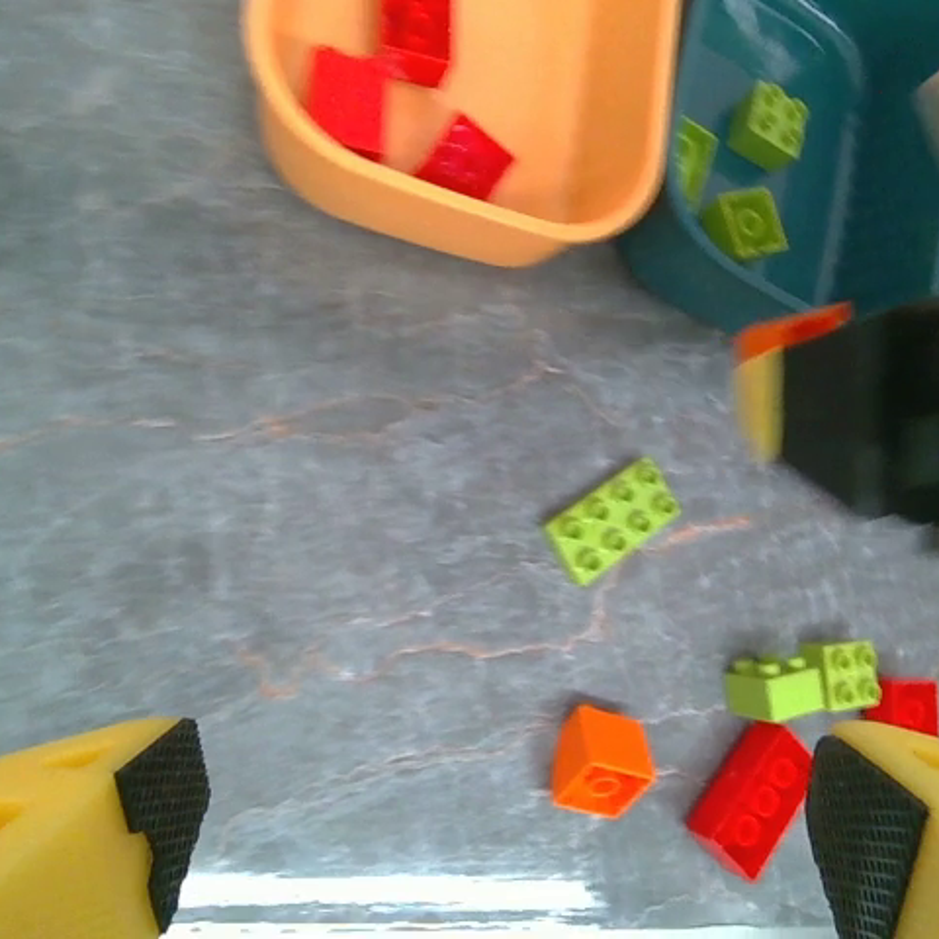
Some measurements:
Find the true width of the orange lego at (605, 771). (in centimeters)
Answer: 4.1 centimetres
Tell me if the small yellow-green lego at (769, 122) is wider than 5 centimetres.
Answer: no
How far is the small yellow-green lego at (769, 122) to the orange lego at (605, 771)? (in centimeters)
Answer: 33.0 centimetres
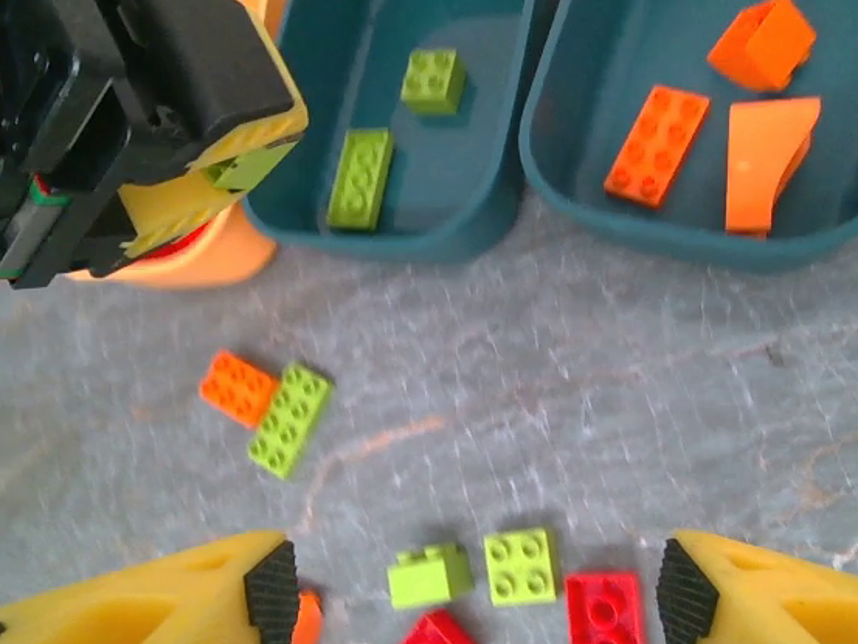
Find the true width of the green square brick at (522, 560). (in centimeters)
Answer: 3.5 centimetres
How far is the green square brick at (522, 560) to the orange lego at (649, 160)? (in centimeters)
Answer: 21.4 centimetres
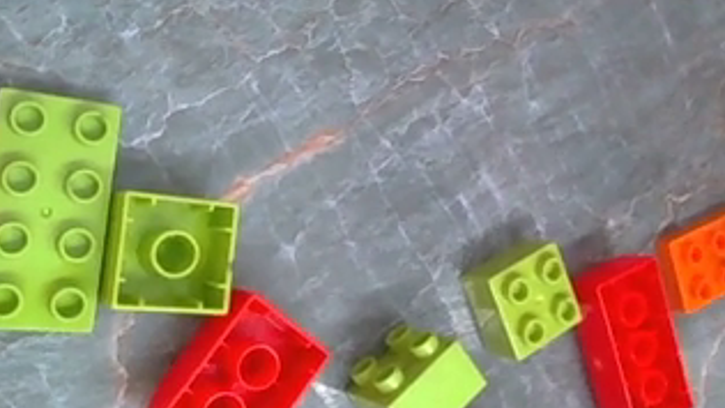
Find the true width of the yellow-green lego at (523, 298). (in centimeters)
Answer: 3.6 centimetres
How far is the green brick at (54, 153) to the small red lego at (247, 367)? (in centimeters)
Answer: 8.0 centimetres
